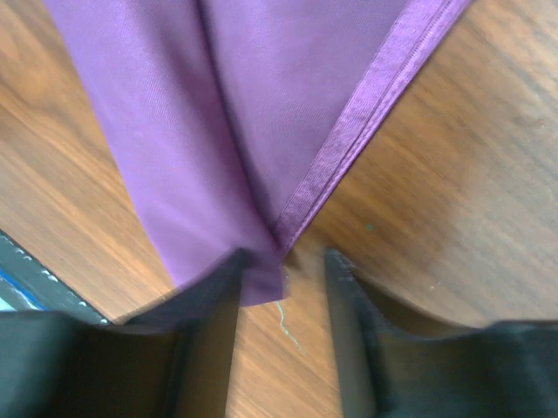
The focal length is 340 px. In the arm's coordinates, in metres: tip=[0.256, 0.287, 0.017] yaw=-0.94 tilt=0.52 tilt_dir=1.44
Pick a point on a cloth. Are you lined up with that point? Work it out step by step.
Cloth: at (237, 108)
Going straight down, the gripper lands at: (289, 246)
Error right in the picture ≈ -0.021 m
Error up in the picture ≈ 0.060 m
Picture right, in the arm's axes = (cos(yaw), sin(yaw)) = (cos(-0.94), sin(-0.94)) = (0.590, -0.808)
Picture up, in the arm's axes = (-sin(yaw), cos(yaw)) = (0.808, 0.590)
Move = error right · picture right + error up · picture up = -0.021 · (0.590, -0.808) + 0.060 · (0.808, 0.590) = (0.036, 0.052) m
Goal = tip + move = (0.256, 0.287) + (0.036, 0.052) = (0.292, 0.339) m
Length of the move = √(0.036² + 0.052²) = 0.063 m
Lined up (within 0.02 m)? 0.063 ≥ 0.02, so no
